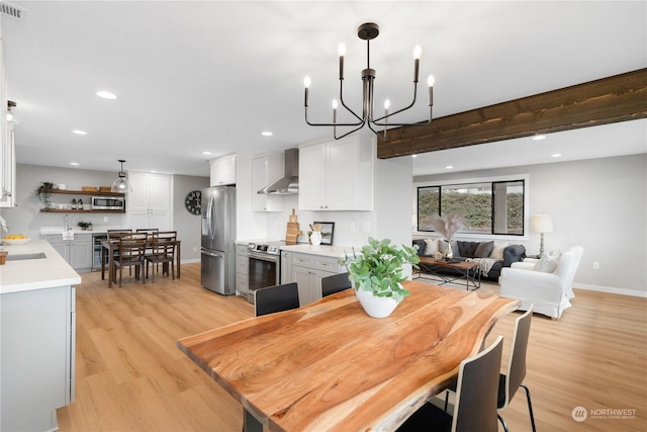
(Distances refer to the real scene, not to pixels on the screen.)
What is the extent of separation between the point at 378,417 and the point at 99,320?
4.12 m

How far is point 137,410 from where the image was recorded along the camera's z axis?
2.06 m

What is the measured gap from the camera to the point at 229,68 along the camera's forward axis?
2123mm

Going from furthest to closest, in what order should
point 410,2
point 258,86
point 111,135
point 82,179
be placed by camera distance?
1. point 82,179
2. point 111,135
3. point 258,86
4. point 410,2

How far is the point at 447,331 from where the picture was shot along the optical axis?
147cm

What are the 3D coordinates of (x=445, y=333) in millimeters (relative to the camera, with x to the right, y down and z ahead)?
(567, 545, 1439)

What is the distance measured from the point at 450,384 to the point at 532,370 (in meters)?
2.17

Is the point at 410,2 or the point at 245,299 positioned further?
the point at 245,299

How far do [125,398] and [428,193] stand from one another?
728 centimetres

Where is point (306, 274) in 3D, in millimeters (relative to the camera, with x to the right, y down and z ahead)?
(-200, 703, 3713)

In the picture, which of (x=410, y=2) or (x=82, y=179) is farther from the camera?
(x=82, y=179)

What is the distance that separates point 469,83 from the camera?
2.33 m

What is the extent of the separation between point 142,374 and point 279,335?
187 cm

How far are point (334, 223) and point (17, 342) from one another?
3.23 m

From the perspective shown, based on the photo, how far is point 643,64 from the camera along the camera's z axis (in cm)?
203

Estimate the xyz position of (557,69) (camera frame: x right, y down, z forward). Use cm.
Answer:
(158, -99, 209)

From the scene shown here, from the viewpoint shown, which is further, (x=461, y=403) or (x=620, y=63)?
(x=620, y=63)

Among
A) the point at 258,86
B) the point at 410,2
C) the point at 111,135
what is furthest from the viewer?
the point at 111,135

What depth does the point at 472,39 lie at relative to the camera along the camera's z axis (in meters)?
1.75

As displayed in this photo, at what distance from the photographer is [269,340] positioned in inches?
50.9

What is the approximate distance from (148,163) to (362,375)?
6.60 m

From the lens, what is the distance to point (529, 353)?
9.53ft

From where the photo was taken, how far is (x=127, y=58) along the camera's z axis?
200 cm
